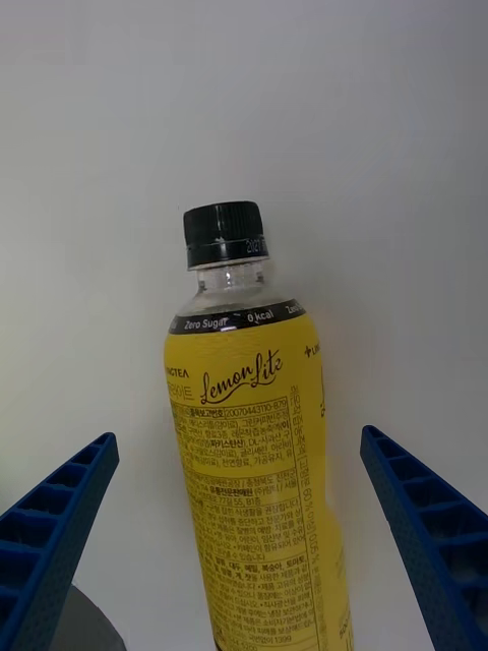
How far are pixel <49, 197> and the PET bottle @ <253, 457> from each other? Roughly is fine. Write numbers in words. Answer: Eighteen centimetres
Straight-line distance, pixel <218, 393> to pixel <404, 51>? Roughly is fine. Write numbers in words. Answer: Fourteen centimetres
From the camera, how far is the PET bottle @ <253, 457>? Roughly is fine. Write numbers in words. Answer: Fourteen centimetres
Tell me the distance from the viewpoint to pixel <218, 393>. Roughly is fine. Write numbers in words. Answer: Fourteen centimetres
